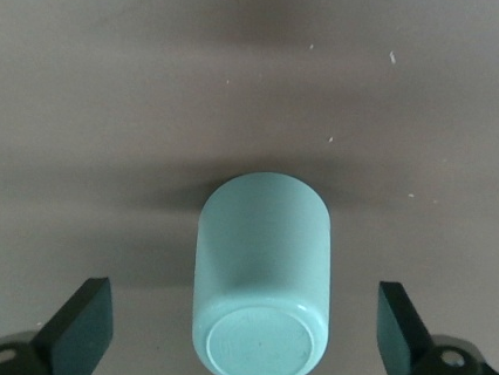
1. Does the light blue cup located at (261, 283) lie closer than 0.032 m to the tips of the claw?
Yes
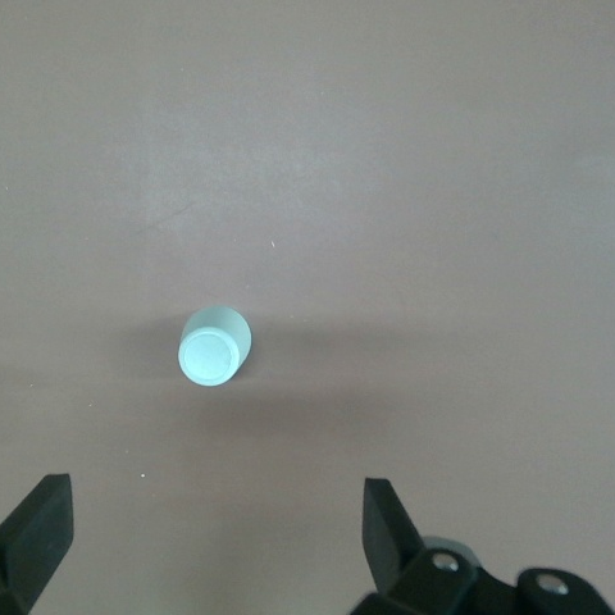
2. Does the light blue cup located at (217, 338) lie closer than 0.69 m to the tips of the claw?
Yes
